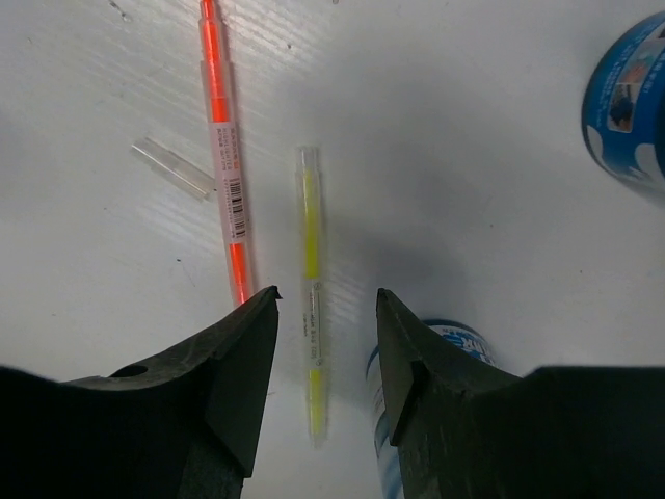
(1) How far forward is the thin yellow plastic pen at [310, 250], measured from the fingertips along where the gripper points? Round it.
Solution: Something like 0.03 m.
